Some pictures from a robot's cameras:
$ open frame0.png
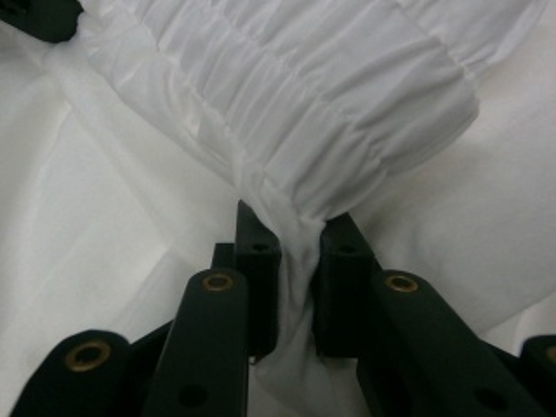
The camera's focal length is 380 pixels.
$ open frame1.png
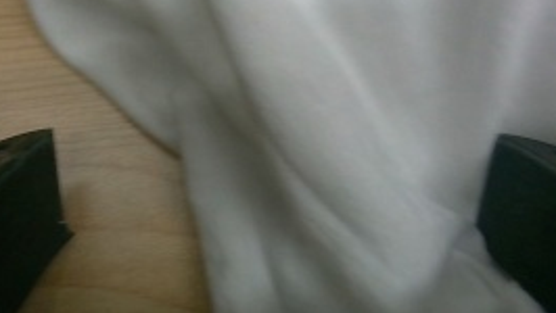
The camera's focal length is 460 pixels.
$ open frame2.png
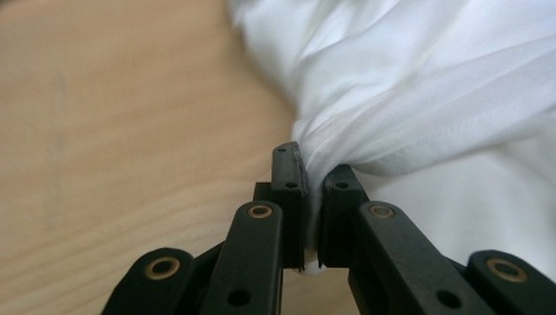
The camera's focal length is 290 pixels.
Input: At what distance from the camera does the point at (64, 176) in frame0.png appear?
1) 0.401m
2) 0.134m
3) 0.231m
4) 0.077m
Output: 2)
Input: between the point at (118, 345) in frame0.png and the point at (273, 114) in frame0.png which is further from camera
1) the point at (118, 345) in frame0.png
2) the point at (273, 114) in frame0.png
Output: 2)
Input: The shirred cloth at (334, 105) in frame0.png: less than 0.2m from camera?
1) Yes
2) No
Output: 1)
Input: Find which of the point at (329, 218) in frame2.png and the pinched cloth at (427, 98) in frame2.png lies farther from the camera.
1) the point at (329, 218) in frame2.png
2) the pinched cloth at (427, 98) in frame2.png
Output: 2)
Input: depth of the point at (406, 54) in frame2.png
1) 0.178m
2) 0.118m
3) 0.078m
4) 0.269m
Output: 1)
